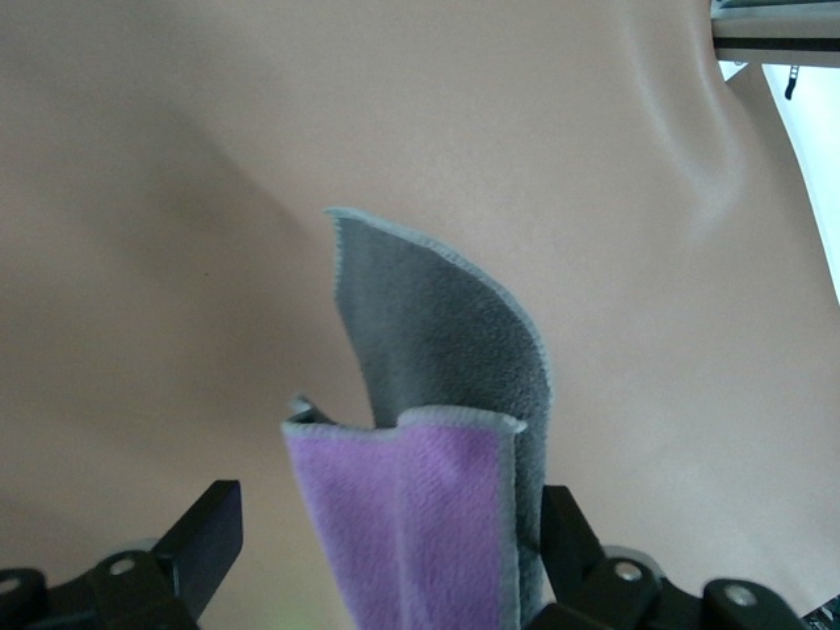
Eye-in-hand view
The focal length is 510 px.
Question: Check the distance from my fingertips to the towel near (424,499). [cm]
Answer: 1.2cm

